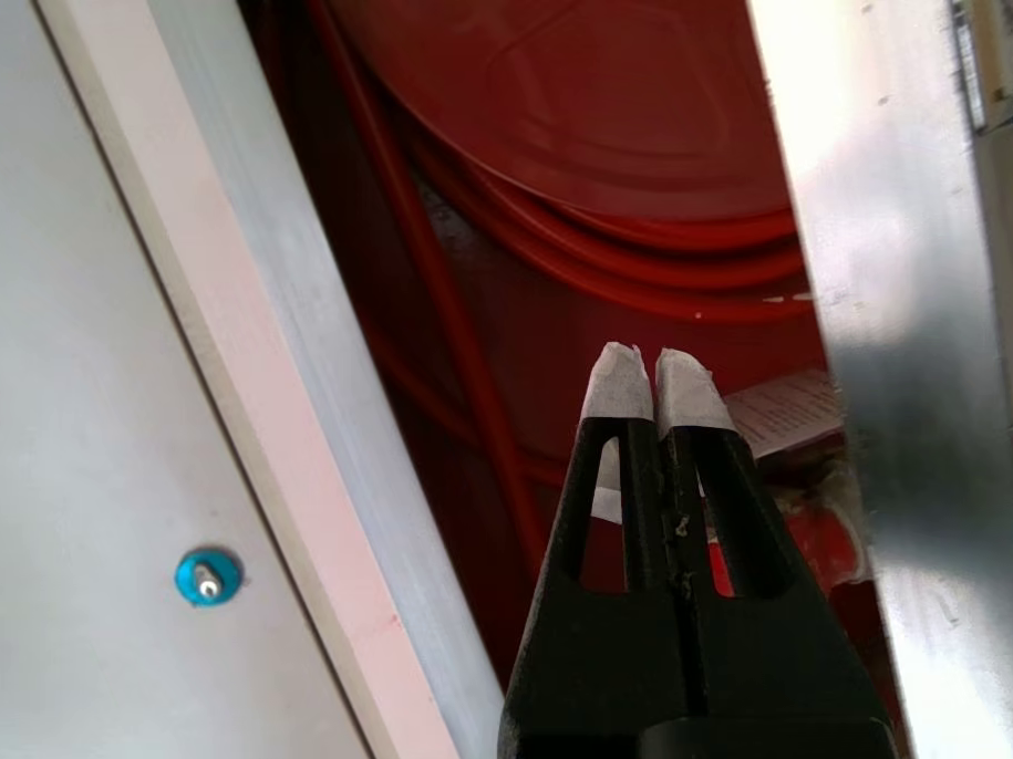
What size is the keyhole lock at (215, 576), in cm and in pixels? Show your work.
Actual span ≈ 5.1 cm
Edges: (175, 576), (241, 576)
Span in pixels = 241 - 175 = 66 px
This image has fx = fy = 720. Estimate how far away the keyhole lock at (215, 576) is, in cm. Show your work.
Distance = focal length * actual span / span in pixels = 720 * 5.1 / 66 = 55.6 cm
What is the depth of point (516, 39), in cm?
36.2
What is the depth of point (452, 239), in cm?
47.1
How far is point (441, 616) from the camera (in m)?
0.39
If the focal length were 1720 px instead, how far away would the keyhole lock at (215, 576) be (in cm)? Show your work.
Distance = focal length * actual span / span in pixels = 1720 * 5.1 / 66 = 132.9 cm
